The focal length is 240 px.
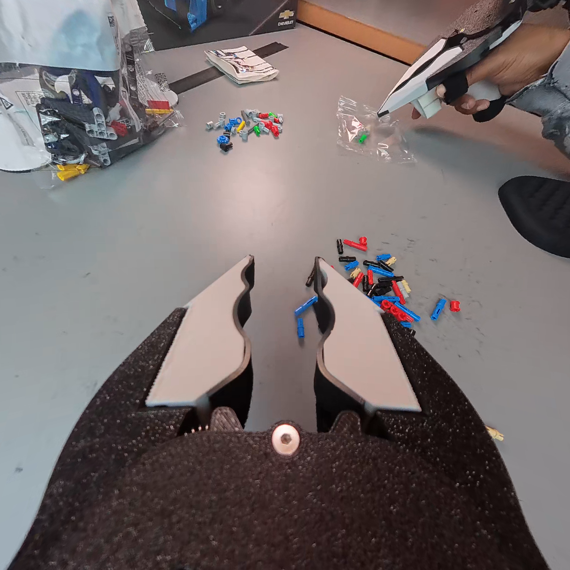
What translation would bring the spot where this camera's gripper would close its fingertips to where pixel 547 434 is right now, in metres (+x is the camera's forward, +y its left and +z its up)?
(0.022, -0.191, -0.123)

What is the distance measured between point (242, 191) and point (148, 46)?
0.17 m

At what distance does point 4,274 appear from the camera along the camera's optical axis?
0.18 meters

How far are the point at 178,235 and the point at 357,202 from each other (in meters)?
0.20

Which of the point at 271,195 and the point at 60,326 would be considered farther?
the point at 271,195

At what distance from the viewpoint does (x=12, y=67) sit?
0.573 ft

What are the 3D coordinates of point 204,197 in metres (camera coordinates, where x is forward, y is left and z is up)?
(0.250, 0.084, 0.092)

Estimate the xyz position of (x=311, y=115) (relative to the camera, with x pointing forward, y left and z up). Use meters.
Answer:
(0.361, -0.041, 0.257)

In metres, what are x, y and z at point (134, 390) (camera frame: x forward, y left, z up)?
(0.065, 0.041, -0.029)

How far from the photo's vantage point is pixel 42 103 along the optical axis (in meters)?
0.19

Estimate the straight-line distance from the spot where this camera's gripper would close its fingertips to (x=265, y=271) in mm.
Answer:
64

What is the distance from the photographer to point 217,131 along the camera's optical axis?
310 millimetres

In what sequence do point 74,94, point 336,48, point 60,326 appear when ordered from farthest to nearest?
point 336,48, point 74,94, point 60,326

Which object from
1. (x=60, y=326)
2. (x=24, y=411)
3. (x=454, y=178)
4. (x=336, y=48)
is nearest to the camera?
(x=24, y=411)

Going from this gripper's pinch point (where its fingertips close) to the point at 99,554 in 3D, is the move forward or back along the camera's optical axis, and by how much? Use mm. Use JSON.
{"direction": "back", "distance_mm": 115}

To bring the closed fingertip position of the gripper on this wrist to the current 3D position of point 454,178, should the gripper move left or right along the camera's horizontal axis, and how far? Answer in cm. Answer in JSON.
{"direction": "right", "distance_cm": 23.0}

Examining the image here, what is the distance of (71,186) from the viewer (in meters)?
0.23

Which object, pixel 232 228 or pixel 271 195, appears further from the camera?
pixel 271 195

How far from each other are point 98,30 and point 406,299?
12.74 inches

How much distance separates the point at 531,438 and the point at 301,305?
19.0 centimetres

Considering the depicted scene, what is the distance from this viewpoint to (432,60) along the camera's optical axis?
1.016 feet

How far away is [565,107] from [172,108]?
0.47 metres

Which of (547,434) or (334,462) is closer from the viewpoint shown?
(334,462)

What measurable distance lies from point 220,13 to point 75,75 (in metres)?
0.40

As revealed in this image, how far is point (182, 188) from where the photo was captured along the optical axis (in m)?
0.25

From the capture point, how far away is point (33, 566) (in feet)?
0.13

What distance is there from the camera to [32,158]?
0.695 ft
